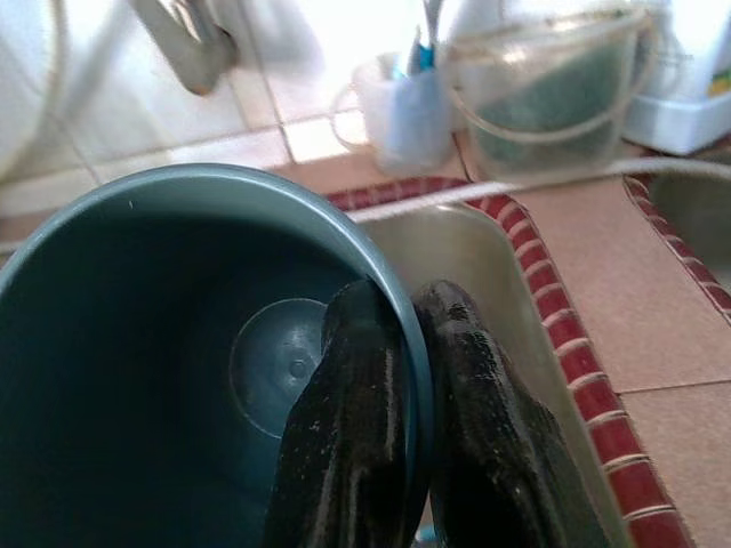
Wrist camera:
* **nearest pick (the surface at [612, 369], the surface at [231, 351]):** surface at [231, 351]
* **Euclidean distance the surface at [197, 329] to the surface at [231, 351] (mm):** 13
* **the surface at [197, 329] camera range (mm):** 139
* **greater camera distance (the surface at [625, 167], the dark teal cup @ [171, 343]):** surface at [625, 167]
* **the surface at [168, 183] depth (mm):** 80
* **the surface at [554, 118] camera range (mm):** 276
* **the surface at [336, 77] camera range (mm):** 378
